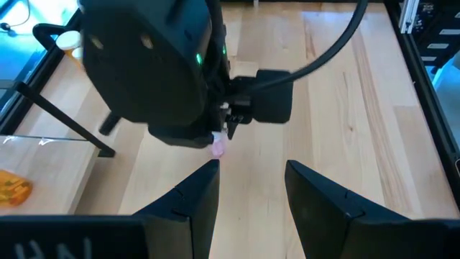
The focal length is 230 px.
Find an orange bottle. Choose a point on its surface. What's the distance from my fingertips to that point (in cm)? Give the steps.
Where the fingertips would meet: pixel (253, 172), depth ≈ 11.0 cm
Orange bottle: pixel (15, 185), depth ≈ 30.1 cm
Forward = object depth − fingertip depth = 30.1 − 11.0 = 19.1 cm
Right of the fingertips ≈ -29.3 cm
Down from the fingertips ≈ 5.2 cm
Distance = √(forward² + right² + down²) = √(19.1² + (-29.3)² + 5.2²) = 35.4 cm
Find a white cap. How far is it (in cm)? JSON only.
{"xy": [67, 40], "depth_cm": 43.7}
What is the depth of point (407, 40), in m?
0.480
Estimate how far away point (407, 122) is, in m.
0.386
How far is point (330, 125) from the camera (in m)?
0.390
